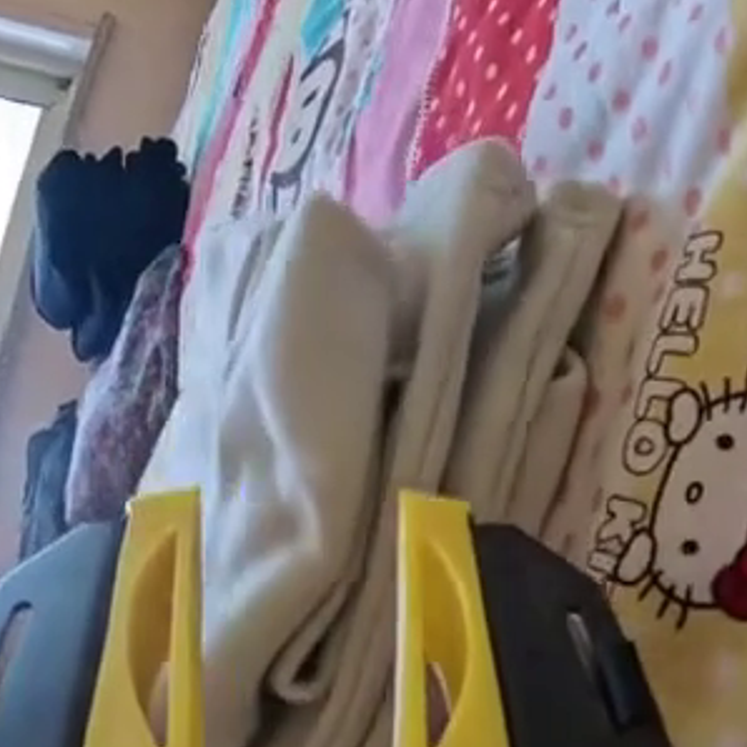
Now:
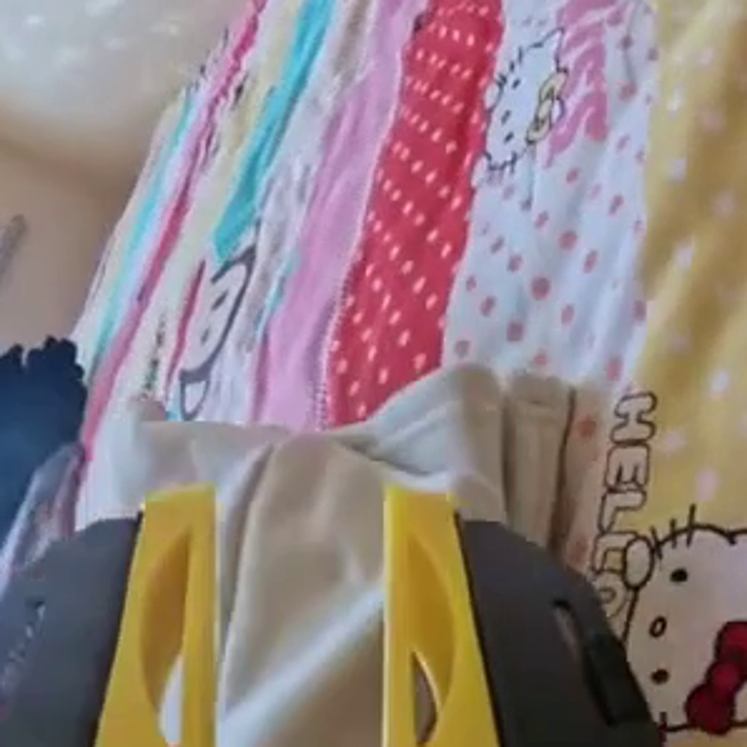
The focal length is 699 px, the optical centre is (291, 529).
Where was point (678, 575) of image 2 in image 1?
[723, 441]
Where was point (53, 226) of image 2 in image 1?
[147, 20]
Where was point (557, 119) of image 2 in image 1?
out of view
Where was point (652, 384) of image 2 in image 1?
[723, 222]
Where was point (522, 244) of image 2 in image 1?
[604, 51]
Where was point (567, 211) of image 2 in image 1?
[650, 17]
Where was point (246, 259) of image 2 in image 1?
[335, 55]
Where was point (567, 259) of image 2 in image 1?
[646, 70]
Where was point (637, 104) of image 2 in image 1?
out of view
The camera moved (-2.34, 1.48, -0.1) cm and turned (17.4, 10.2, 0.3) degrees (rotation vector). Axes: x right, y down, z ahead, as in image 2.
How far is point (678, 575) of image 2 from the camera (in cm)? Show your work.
Match in image 1: (723, 441)
Lens distortion: too large to triangulate
Estimated depth: about 16.0 cm
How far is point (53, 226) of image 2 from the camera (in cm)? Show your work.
Match in image 1: (147, 20)
Lens distortion: too large to triangulate
Estimated depth: about 184.7 cm
